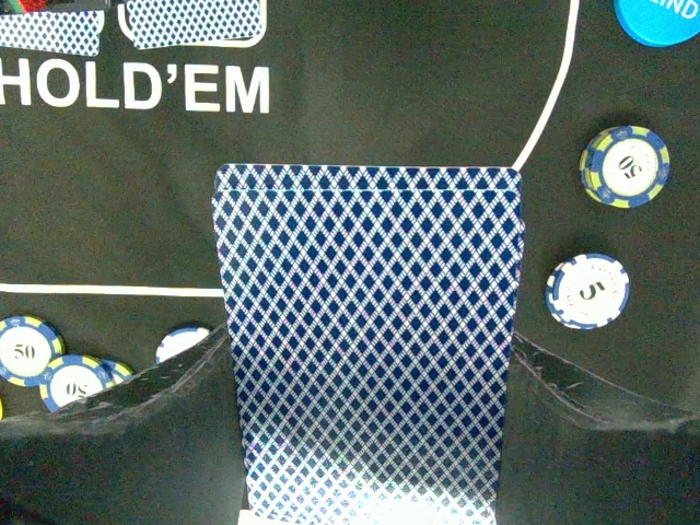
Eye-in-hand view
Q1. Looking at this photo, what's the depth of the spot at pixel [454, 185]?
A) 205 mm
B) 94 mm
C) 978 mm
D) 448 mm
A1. B

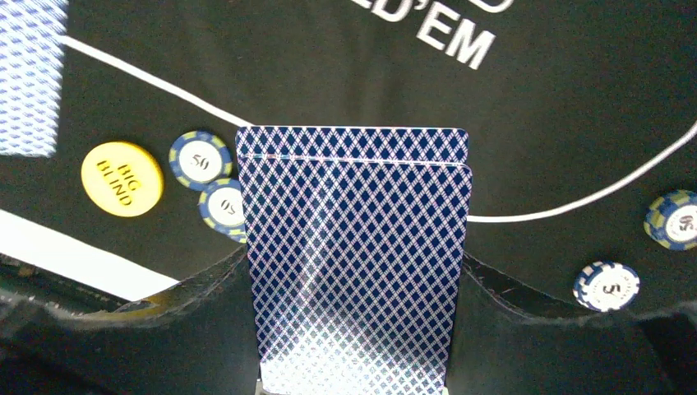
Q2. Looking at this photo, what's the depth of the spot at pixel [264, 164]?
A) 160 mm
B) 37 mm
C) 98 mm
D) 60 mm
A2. C

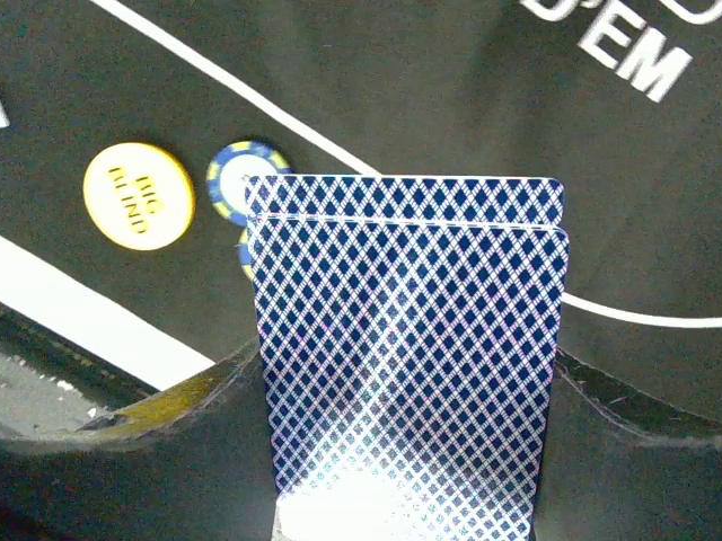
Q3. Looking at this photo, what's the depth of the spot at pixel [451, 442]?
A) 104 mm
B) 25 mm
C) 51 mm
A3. A

